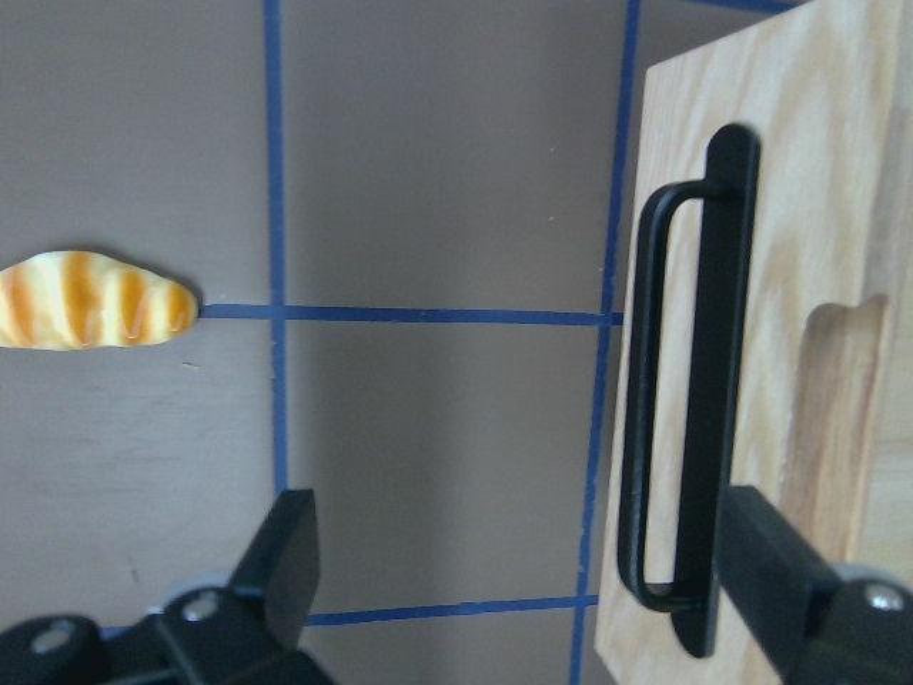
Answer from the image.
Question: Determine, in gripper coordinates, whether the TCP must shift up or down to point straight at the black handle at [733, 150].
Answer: Up.

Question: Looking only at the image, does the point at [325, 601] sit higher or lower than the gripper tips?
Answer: Lower.

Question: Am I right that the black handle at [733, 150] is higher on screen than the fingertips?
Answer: Yes.

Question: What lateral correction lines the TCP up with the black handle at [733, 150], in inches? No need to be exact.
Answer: 4 in right.

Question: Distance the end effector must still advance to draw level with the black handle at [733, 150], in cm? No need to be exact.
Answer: Approx. 16 cm.

